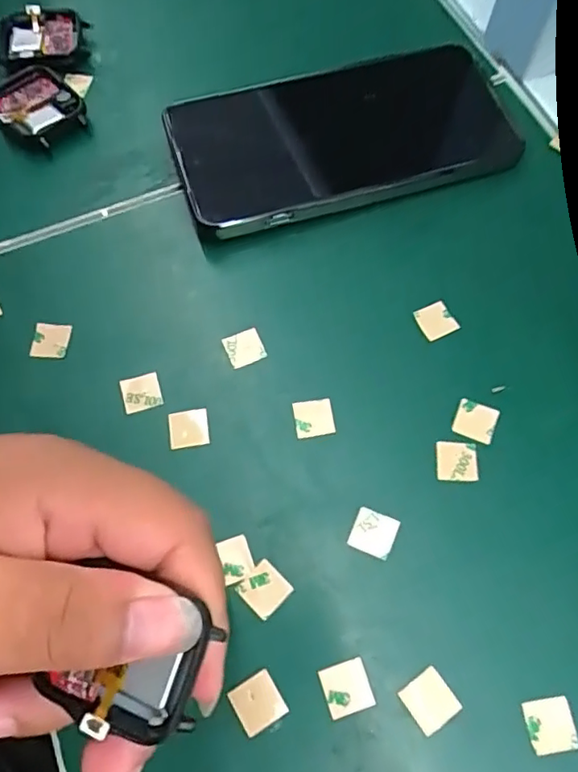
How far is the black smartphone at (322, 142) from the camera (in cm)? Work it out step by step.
Edge pixels: (179, 180), (499, 102)
Actual span across the line of sight ≈ 15.9 cm
Apparent span = √((499 − 179)² + (180 − 102)²) = 329 px
Focal length ≈ 570 px
Distance from the camera = focal length × actual span ÷ apparent span = 570 × 15.9 ÷ 329 = 27.5 cm
